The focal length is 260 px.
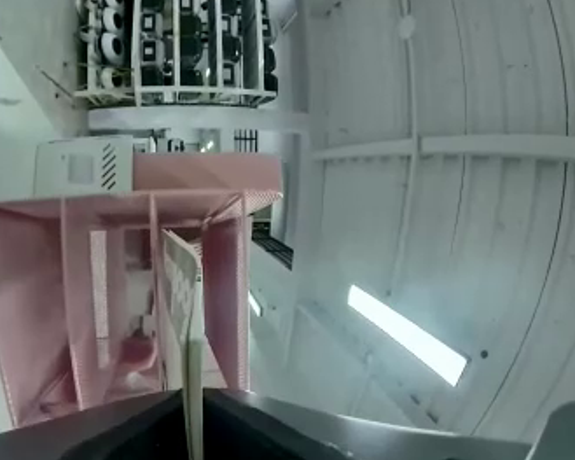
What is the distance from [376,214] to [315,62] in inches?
82.02

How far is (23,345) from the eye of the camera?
0.17 metres

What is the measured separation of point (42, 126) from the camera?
23.3 centimetres

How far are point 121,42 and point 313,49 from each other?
2.31m

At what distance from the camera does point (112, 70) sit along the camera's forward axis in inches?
80.76

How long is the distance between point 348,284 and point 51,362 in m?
3.10

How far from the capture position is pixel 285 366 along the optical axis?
3987mm

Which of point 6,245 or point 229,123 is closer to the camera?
point 6,245

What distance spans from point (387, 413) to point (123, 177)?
9.794 ft

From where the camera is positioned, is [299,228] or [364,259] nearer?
[364,259]

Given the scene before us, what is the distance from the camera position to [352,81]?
116.48 inches

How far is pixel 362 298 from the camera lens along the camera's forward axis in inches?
89.40

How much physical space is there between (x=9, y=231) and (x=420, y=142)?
2.36 m

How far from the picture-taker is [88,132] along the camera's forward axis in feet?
7.42

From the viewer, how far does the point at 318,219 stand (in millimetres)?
3650

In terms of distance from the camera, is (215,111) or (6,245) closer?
(6,245)

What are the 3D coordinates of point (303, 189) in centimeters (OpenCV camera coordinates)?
(20.8, -51.4, 350.7)

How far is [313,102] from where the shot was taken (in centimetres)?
335.5

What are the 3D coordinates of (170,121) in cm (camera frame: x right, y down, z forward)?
(-124.0, -126.7, 269.3)

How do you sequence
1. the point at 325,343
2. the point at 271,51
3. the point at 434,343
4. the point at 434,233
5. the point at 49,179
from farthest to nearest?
the point at 325,343 → the point at 271,51 → the point at 434,233 → the point at 434,343 → the point at 49,179

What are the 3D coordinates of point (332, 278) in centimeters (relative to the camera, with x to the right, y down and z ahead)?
(57.9, 60.1, 339.2)

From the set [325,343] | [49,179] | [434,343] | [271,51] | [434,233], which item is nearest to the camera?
[49,179]

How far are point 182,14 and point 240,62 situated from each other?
0.80 m
